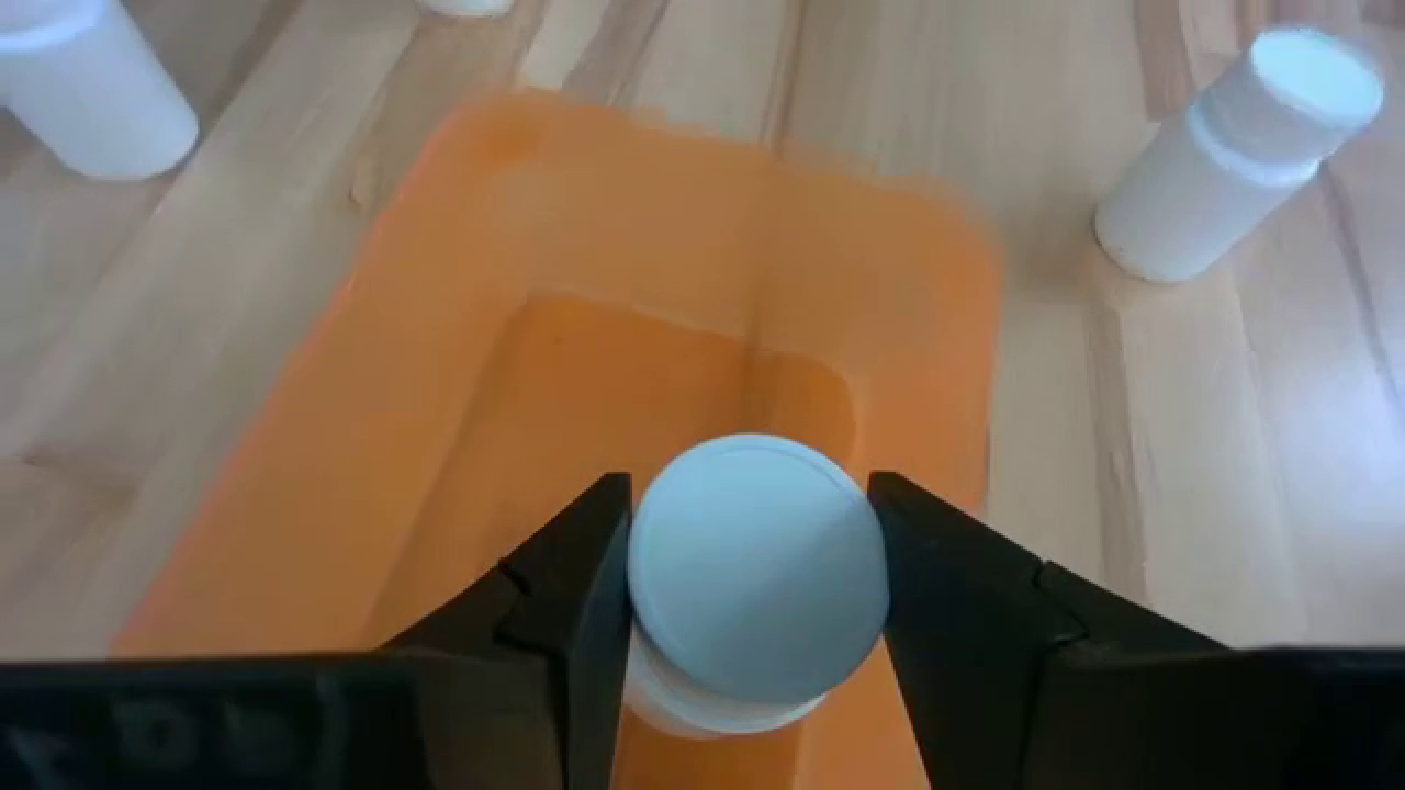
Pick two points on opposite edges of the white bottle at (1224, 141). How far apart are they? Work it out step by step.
True size ~ 3.7 cm
Opposite edges: (1193, 106), (1280, 202)
Size in pixels = sqrt((1280 - 1193)**2 + (202 - 106)**2) = 130 px
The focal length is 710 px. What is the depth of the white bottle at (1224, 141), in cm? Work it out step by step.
Distance = focal length * true size / size in pixels = 710 * 3.7 / 130 = 20.2 cm
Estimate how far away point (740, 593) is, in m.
0.087
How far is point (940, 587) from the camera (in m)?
0.081
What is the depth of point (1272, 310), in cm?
24.1
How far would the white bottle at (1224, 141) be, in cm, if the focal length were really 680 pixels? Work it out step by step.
Distance = focal length * true size / size in pixels = 680 * 3.7 / 130 = 19.4 cm
